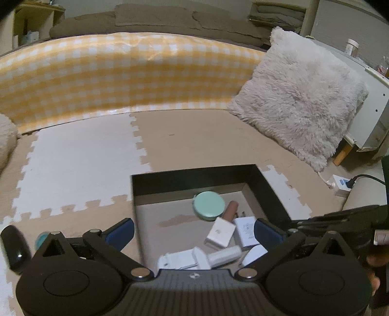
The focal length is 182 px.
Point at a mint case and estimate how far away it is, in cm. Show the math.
Location: (209, 205)
Edge pixels: (195, 214), (221, 196)
Size in the image = √((221 - 195)² + (214 - 196)²) = 32 px
True size ≈ 5.1 cm
Depth = focal length · true size / size in the image = 182 · 5.1 / 32 = 29.0 cm
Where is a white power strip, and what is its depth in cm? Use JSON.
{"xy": [340, 185], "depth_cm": 38.6}
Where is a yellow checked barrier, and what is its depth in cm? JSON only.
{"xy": [122, 75], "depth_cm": 36.4}
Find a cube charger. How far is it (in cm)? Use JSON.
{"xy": [220, 233], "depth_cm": 23.9}
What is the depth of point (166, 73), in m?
0.404
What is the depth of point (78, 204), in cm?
25.1
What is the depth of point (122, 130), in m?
0.405
